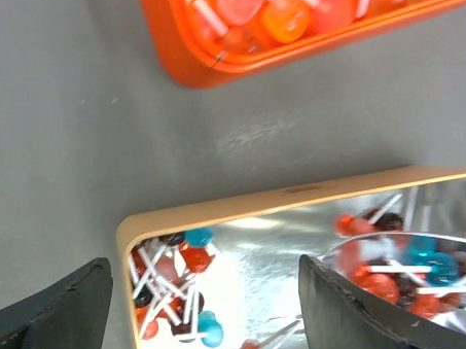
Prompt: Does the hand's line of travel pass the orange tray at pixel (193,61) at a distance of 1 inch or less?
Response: no

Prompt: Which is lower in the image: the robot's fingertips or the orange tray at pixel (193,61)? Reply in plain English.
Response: The robot's fingertips are lower in the image.

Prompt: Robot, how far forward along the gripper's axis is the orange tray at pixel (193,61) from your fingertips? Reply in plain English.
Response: The gripper's remaining advance to be level with the orange tray at pixel (193,61) is 63 millimeters.

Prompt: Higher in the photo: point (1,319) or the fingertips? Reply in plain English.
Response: The fingertips are higher in the photo.

